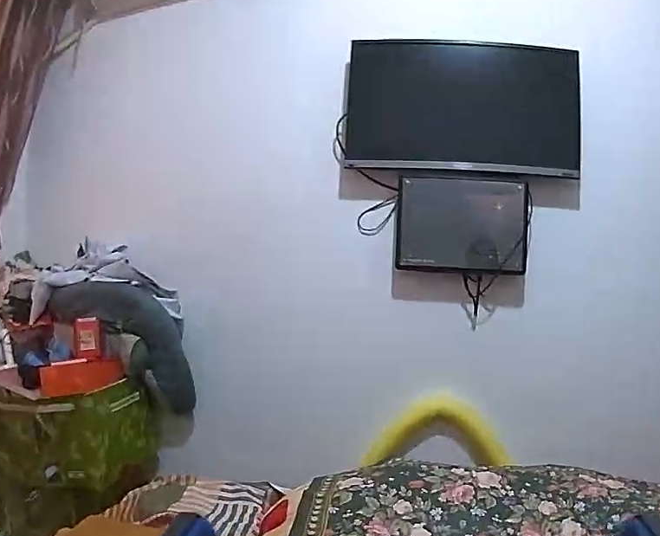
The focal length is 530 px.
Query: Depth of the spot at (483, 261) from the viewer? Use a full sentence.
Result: The distance between the camera and the spot at (483, 261) comes out to 1.55 metres.
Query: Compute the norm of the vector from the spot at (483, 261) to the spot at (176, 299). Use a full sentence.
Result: distance from the spot at (483, 261) to the spot at (176, 299) is roughly 1.04 metres
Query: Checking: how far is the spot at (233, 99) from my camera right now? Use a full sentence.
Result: The distance between the camera and the spot at (233, 99) comes out to 1.81 metres.
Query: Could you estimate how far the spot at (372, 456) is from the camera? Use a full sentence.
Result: The image puts the spot at (372, 456) at a depth of 1.69 metres.
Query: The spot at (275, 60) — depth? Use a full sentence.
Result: From the viewpoint of this photo, the spot at (275, 60) is 1.78 metres away.
